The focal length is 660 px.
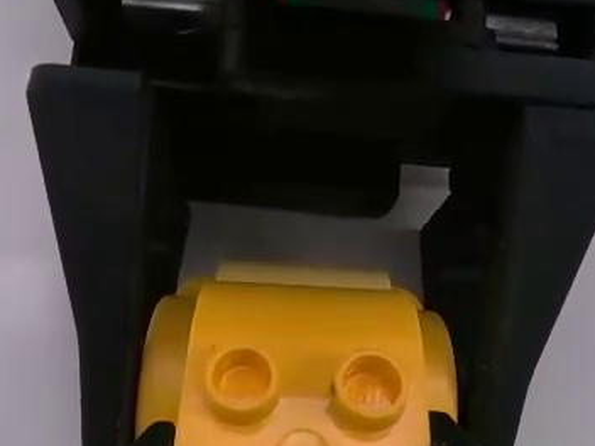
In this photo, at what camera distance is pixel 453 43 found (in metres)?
0.11

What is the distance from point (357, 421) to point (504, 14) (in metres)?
0.08

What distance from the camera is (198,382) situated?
8.9 cm

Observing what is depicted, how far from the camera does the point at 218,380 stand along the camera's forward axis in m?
0.09

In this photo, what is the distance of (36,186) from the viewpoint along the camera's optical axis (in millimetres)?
166

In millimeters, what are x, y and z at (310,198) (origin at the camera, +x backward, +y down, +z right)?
(-154, -6, 3)

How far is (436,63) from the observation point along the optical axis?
0.347 ft

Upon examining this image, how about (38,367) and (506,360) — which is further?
(38,367)

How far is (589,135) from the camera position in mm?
103

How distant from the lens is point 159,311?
0.10 metres

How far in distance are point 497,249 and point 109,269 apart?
0.203 ft

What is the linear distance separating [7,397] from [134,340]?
0.05 meters

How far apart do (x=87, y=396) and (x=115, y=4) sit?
6.6cm

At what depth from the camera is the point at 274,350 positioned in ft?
0.30

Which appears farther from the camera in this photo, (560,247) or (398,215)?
(398,215)

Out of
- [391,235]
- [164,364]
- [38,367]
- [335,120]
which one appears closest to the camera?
[164,364]

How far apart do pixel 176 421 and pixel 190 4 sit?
6.4 cm

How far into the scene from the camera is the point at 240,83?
4.25 inches

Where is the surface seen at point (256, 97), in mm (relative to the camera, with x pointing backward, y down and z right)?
(-109, -21, -7)

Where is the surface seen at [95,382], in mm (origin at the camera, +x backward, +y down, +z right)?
(-105, 25, -32)

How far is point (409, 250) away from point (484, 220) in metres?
0.05

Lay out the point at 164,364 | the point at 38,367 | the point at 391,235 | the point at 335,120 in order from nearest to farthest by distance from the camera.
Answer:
1. the point at 164,364
2. the point at 335,120
3. the point at 38,367
4. the point at 391,235

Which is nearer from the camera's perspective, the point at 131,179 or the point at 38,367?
the point at 131,179
